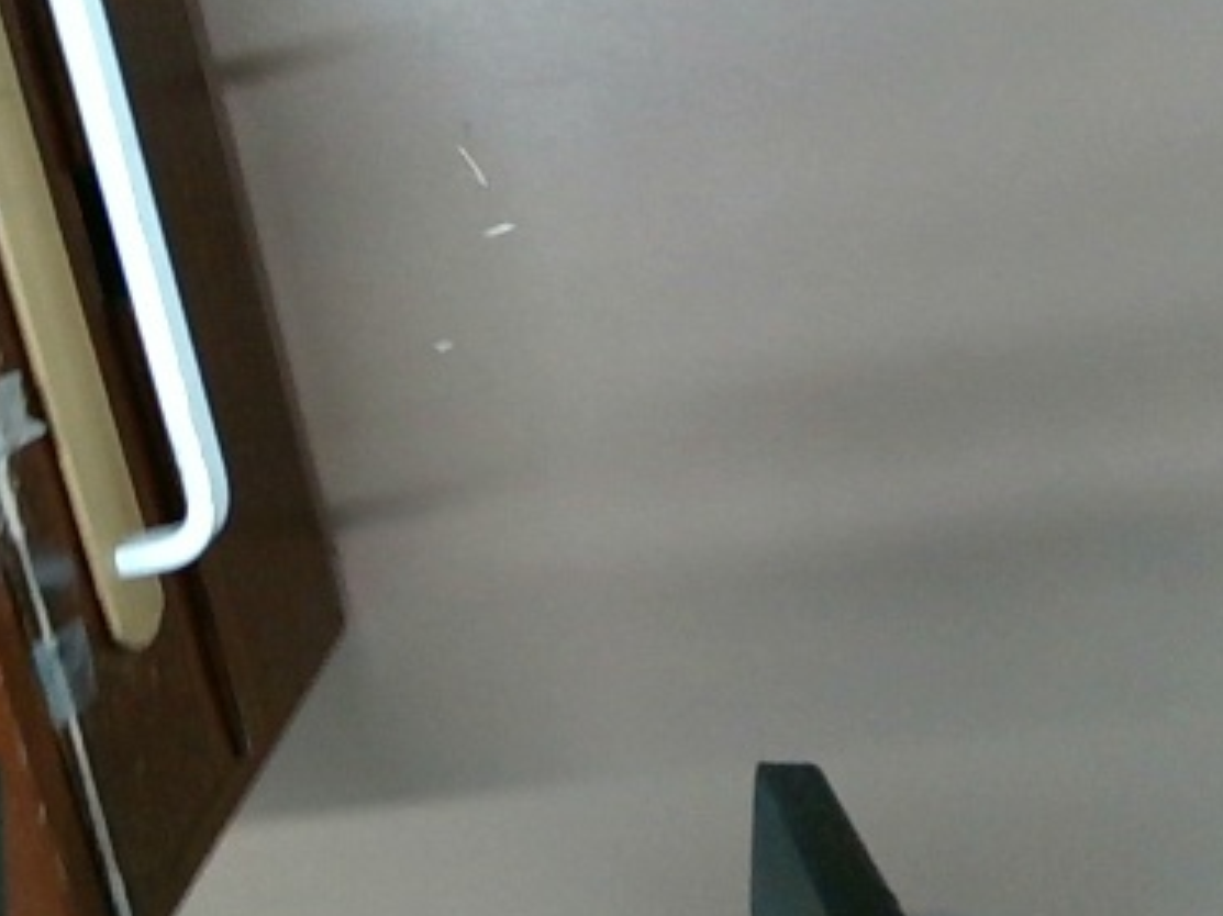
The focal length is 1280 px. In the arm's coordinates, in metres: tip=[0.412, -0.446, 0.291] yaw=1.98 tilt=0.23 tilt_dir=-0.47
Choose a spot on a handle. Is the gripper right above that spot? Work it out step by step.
Handle: at (126, 248)
Going straight down, the gripper lands at: (585, 287)
Error right in the picture ≈ -0.096 m
Error up in the picture ≈ 0.044 m
Picture right, in the arm's axes = (cos(yaw), sin(yaw)) = (cos(1.98), sin(1.98)) = (-0.398, 0.917)
Picture up, in the arm's axes = (-sin(yaw), cos(yaw)) = (-0.917, -0.398)
Move = error right · picture right + error up · picture up = -0.096 · (-0.398, 0.917) + 0.044 · (-0.917, -0.398) = (-0.002, -0.106) m
Target = tip + move = (0.412, -0.446) + (-0.002, -0.106) = (0.410, -0.552) m
Length of the move = √((-0.002)² + (-0.106)²) = 0.106 m
Lined up (within 0.02 m)? 0.106 ≥ 0.02, so no
